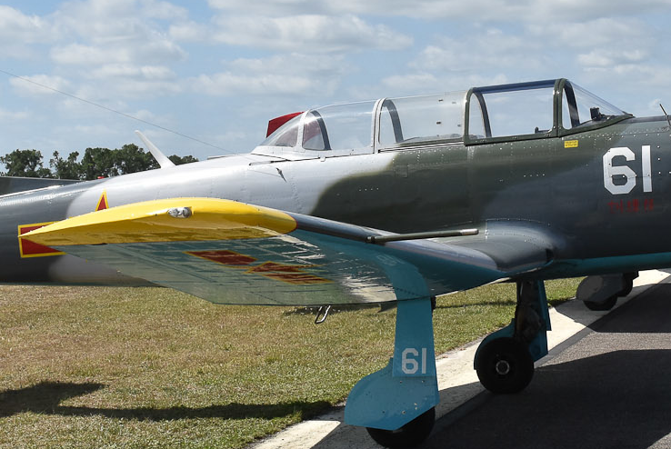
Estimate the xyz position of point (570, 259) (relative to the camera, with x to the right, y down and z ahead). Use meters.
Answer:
(1.86, 0.28, 7.38)

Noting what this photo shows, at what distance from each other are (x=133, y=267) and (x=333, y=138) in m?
3.05

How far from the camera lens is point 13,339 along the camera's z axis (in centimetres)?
1290

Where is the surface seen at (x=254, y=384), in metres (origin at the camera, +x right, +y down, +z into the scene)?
(-0.79, 1.54, 8.97)

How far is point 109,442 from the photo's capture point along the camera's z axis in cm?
699

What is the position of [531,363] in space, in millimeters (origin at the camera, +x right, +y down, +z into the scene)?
(1759, 1246, 8396)

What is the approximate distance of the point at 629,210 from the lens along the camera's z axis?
23.6 feet

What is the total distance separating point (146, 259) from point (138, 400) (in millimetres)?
3596

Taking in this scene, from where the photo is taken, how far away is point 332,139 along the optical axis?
26.6 feet

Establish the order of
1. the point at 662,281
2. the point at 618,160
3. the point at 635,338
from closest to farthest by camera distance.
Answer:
the point at 618,160, the point at 635,338, the point at 662,281

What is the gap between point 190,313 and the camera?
14.6m

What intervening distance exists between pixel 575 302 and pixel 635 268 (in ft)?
24.8

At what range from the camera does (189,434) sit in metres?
7.10

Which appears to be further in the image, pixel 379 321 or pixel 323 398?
pixel 379 321

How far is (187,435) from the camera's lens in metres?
7.08

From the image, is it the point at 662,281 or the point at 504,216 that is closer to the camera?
the point at 504,216

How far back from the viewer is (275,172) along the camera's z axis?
8069 mm

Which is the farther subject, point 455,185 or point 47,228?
point 455,185

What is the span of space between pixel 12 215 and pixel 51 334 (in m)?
4.90

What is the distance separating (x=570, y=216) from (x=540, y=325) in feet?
5.59

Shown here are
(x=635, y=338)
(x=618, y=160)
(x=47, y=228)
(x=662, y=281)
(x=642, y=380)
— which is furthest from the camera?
(x=662, y=281)

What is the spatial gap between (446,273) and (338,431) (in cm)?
180

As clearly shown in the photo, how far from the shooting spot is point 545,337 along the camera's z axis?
8.77m
